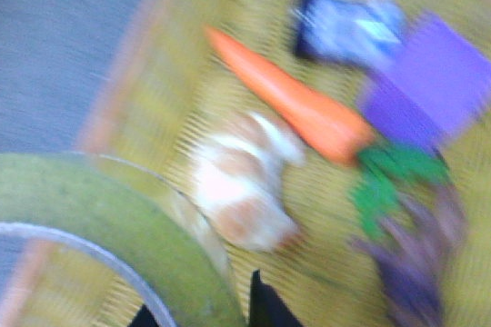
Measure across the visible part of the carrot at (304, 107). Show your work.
Actual span ~ 15.1 cm
Opposite edges: (205, 29), (359, 150)
Span in the image = sqrt((359 - 205)**2 + (150 - 29)**2) = 196 px
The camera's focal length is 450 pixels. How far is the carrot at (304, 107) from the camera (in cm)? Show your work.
Distance from the camera = focal length * actual span / span in the image = 450 * 15.1 / 196 = 34.7 cm
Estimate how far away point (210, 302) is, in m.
0.10
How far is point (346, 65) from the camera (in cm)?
36.0
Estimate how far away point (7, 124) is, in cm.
37.6
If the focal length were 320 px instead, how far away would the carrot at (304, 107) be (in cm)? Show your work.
Distance from the camera = focal length * actual span / span in the image = 320 * 15.1 / 196 = 24.7 cm
